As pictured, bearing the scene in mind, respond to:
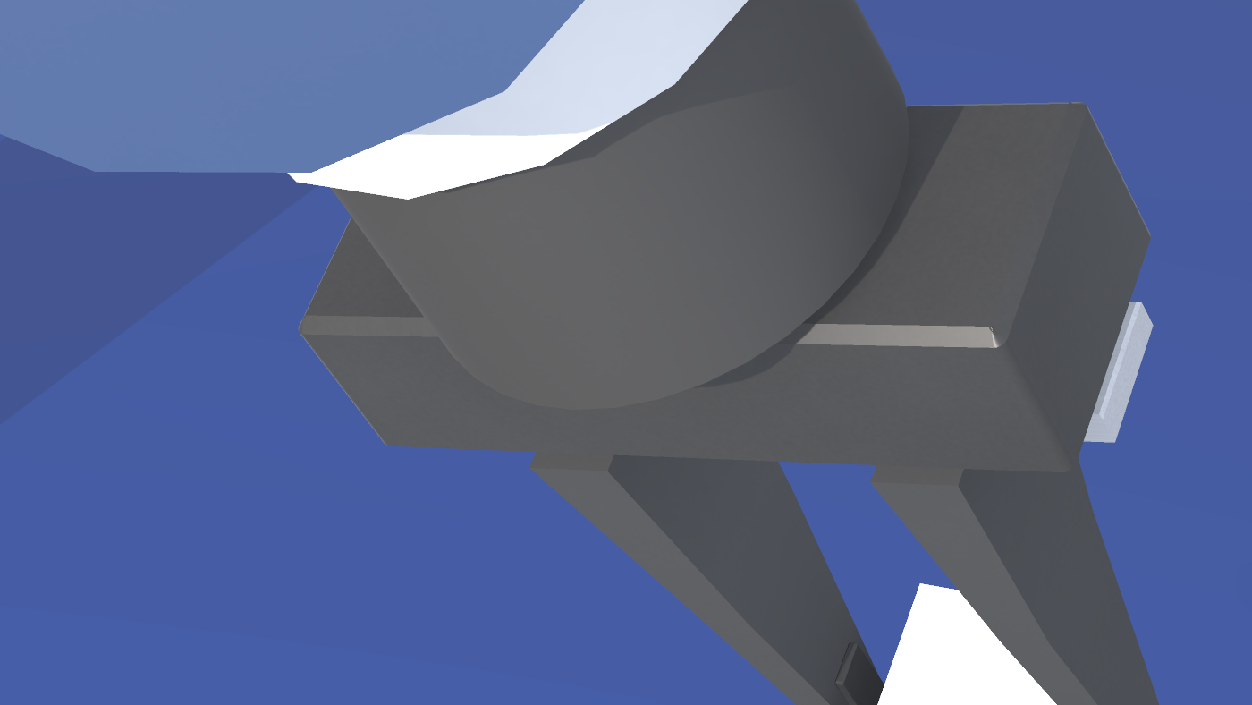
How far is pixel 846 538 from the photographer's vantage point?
1.036 m

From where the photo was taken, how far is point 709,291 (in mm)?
446

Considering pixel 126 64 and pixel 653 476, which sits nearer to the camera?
pixel 126 64

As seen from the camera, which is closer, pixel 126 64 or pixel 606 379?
pixel 126 64

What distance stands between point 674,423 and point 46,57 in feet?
0.444

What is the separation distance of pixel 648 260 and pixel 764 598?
0.390 ft

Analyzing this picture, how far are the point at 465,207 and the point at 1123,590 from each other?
609 millimetres

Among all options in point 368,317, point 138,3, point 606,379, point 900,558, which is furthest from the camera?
point 900,558

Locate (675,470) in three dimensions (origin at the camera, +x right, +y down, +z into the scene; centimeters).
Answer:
(0.7, 1.7, 52.5)

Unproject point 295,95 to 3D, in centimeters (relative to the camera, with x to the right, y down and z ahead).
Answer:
(-3.4, -2.7, 37.7)

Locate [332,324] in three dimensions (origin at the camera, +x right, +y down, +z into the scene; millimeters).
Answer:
(-40, -4, 498)

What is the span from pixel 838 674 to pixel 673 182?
153 mm

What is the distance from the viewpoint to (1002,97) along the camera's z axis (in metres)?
1.235

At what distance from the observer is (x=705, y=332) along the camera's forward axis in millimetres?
450

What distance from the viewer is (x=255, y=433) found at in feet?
3.546

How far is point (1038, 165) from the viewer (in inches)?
18.09

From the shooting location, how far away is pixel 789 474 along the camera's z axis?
1.061 meters

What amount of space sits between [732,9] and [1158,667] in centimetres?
59.5

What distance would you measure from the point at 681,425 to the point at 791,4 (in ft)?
0.235

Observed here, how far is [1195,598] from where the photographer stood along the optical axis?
1.012 m

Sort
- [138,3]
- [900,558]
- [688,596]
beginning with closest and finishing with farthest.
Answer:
[138,3], [688,596], [900,558]

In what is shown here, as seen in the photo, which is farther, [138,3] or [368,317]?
[368,317]

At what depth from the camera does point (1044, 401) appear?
455 mm
